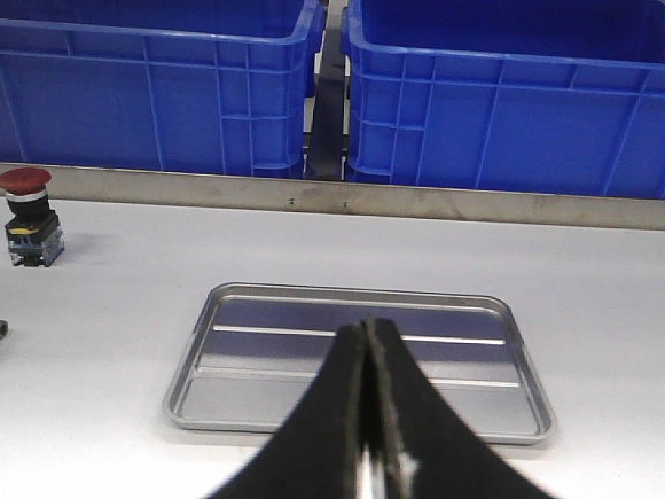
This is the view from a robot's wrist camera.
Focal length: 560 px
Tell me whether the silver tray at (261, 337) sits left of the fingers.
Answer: yes
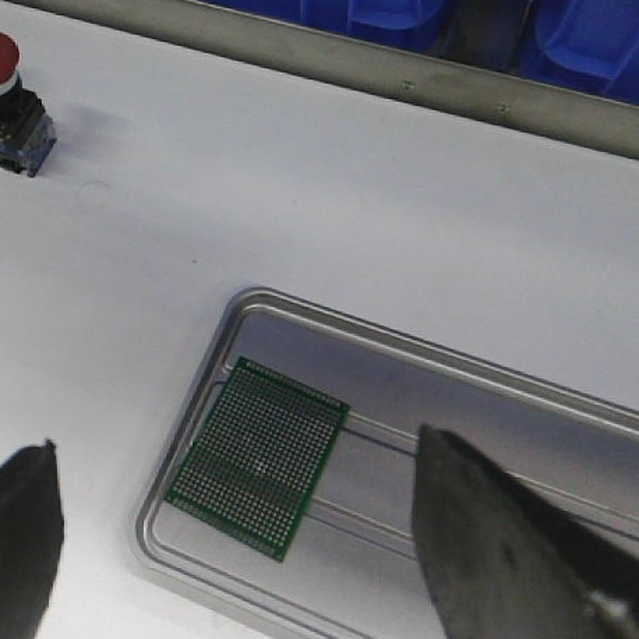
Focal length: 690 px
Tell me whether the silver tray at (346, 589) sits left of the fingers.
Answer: no
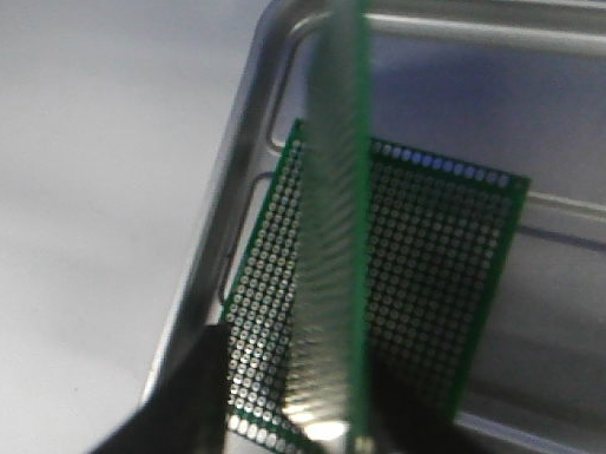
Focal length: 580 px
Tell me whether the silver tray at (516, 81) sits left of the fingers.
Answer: no
